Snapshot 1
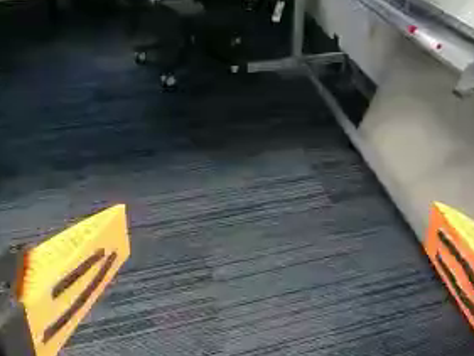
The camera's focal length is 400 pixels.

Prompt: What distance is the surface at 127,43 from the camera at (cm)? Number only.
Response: 250

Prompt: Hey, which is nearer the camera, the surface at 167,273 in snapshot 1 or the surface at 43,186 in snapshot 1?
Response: surface at 167,273 in snapshot 1

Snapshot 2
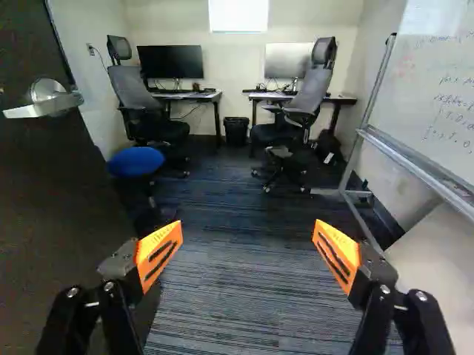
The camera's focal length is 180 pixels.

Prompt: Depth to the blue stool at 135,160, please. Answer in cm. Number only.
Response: 106

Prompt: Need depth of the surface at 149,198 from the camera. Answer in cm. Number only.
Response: 132

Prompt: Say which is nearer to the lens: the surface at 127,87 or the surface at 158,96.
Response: surface at 127,87

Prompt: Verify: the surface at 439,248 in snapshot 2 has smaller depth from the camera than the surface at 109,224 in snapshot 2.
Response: no

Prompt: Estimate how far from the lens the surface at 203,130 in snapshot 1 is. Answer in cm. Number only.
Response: 179

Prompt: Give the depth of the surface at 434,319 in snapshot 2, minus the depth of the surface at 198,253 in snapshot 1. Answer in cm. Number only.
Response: -124

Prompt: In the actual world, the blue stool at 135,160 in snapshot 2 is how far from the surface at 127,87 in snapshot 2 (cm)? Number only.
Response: 110

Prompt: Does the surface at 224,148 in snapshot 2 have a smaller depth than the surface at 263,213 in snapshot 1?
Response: no

